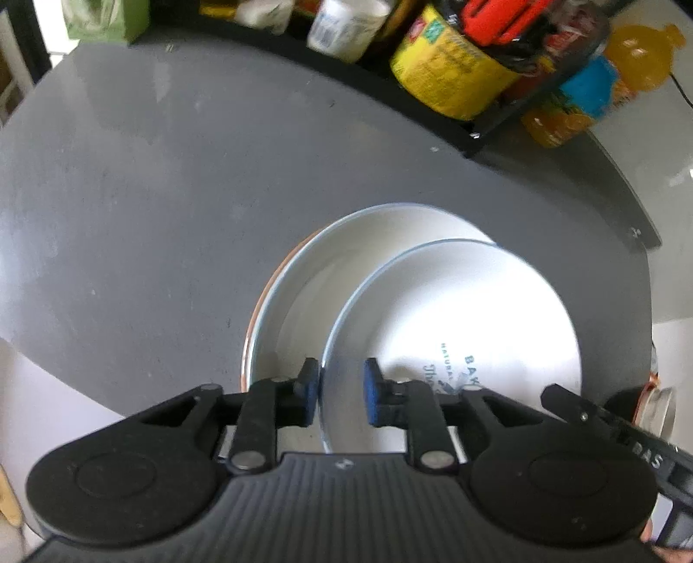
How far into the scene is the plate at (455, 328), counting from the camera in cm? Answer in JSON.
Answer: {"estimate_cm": 18.8}
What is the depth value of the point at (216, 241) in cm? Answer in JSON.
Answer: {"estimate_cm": 19.2}
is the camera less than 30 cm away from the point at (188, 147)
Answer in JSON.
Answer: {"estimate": true}
